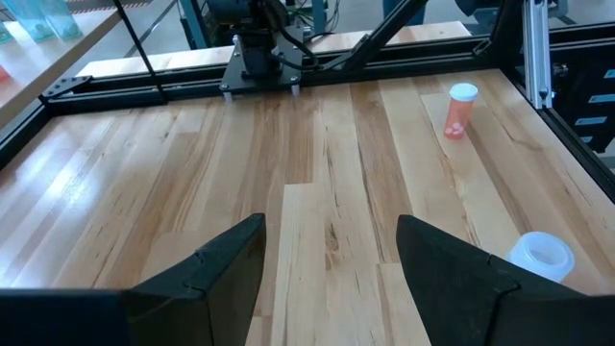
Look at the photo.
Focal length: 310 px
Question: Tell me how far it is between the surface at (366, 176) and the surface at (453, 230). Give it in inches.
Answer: 4.2

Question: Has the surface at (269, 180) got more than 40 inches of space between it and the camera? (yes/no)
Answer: No

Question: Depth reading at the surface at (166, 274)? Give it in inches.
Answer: 2.5

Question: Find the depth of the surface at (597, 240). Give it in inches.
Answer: 10.8

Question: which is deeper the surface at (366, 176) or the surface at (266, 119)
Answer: surface at (266, 119)

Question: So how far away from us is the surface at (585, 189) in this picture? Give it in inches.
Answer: 12.2

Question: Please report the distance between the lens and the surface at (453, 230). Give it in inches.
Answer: 11.7

